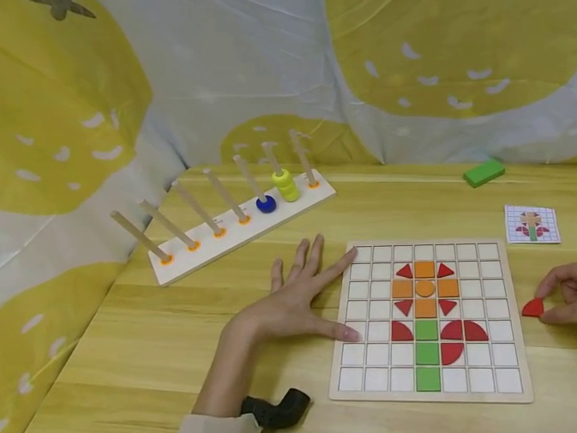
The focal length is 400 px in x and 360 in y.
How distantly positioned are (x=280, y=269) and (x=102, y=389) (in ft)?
0.816

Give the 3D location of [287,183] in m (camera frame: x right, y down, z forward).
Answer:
(-0.001, -0.055, 0.633)

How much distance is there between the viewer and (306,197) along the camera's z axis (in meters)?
0.659

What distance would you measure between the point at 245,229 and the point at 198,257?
0.256 ft

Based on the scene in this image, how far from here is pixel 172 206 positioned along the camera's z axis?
0.754 meters

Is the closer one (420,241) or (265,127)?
(420,241)

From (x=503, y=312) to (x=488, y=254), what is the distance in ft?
0.294

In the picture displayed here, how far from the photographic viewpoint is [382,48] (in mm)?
461

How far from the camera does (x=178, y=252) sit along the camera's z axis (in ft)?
2.170

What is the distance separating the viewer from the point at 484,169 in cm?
58.3

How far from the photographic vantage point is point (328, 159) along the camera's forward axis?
0.696 metres

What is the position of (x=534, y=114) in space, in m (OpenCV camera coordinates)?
(0.339, -0.157, 0.496)

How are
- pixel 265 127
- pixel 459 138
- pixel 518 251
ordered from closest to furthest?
1. pixel 518 251
2. pixel 459 138
3. pixel 265 127

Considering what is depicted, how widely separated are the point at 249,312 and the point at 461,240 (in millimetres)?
294

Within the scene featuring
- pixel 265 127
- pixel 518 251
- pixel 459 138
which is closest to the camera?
pixel 518 251

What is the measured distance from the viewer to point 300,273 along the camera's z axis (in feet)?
1.897

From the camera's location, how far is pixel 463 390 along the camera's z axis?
43.3 centimetres

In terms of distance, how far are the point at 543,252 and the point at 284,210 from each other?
0.389 metres

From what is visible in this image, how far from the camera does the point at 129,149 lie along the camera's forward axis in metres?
0.691

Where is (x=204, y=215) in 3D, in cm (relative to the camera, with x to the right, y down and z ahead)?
(-11.8, -0.2, 64.1)

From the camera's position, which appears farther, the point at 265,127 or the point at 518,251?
the point at 265,127

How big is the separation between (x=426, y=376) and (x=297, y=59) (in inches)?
17.83
